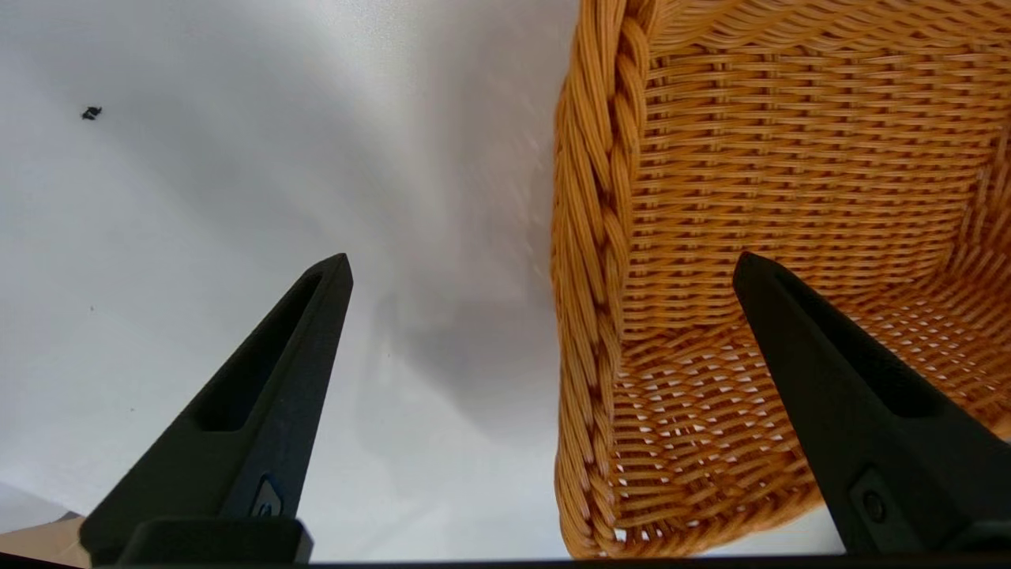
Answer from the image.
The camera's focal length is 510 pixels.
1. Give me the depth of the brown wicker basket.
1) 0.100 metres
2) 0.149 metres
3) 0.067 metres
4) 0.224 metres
4) 0.224 metres
